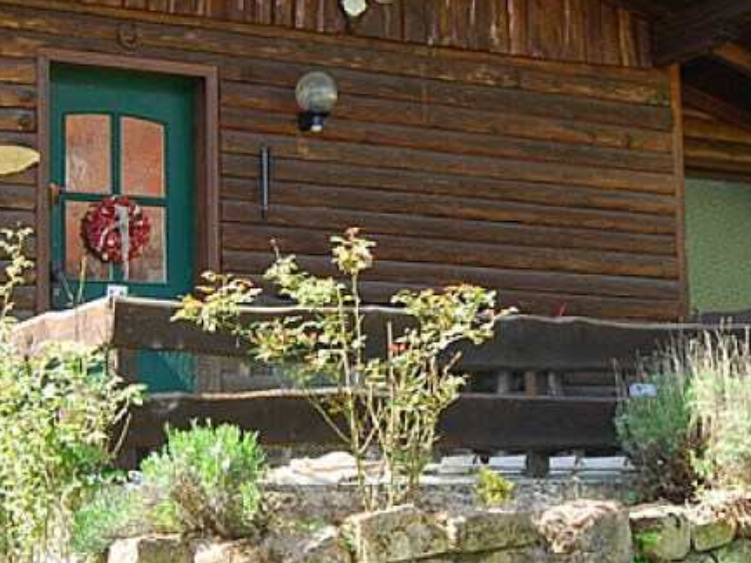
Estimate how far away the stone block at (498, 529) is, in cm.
718.8
